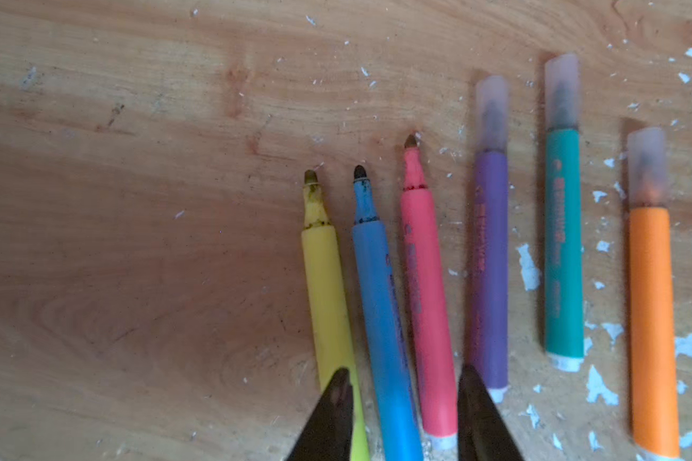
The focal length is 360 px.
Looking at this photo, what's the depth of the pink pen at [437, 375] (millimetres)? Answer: approximately 147 mm
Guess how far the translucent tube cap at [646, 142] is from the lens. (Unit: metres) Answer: approximately 0.172 m
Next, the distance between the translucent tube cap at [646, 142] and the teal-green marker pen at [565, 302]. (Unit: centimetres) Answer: approximately 8.4 cm
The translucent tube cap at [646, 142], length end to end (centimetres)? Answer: approximately 3.6 cm
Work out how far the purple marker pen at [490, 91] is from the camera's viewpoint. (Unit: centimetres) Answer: approximately 17.1 cm
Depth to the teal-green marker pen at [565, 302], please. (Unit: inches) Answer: approximately 6.0 in
